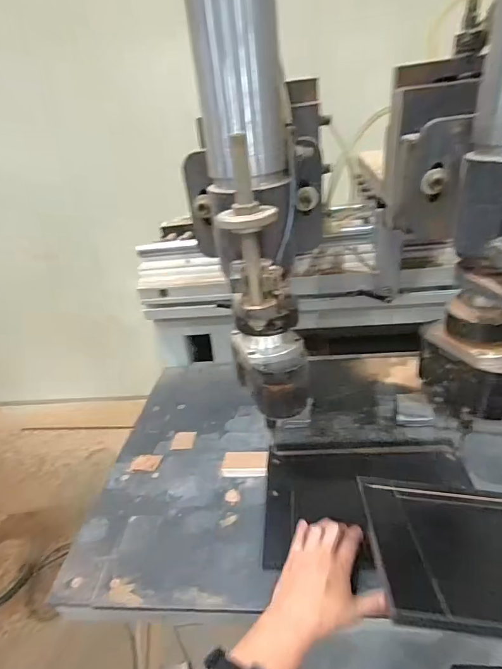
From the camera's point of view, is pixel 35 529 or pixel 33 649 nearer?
pixel 33 649

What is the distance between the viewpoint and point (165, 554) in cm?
50.7

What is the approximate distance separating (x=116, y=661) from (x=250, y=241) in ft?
4.229

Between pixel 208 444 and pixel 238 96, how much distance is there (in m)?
0.490

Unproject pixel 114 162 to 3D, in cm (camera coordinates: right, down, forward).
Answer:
(-57.5, -70.7, 187.7)

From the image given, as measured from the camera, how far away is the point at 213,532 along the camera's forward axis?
0.531 m

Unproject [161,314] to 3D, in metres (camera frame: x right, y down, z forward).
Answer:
(-0.181, -0.031, 0.854)

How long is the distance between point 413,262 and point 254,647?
640 millimetres

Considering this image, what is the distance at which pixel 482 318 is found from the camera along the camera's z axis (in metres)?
0.469

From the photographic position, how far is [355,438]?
0.658m

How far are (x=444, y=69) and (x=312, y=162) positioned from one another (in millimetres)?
241

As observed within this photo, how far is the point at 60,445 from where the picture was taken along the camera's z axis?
71.03 inches

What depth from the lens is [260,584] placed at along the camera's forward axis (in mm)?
455

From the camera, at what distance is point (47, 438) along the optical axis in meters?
1.870

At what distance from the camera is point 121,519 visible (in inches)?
22.14

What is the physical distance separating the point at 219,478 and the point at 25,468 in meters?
1.443

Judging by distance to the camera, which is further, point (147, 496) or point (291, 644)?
point (147, 496)

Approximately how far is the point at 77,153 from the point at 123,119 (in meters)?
0.224

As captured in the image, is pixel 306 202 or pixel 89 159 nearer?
pixel 306 202

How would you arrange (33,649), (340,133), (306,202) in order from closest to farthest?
1. (306,202)
2. (340,133)
3. (33,649)

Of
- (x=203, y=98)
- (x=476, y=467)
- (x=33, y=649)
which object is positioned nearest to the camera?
(x=203, y=98)

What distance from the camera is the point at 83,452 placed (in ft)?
5.796

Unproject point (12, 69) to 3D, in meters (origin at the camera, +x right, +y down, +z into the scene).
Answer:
(-0.739, -0.801, 1.420)
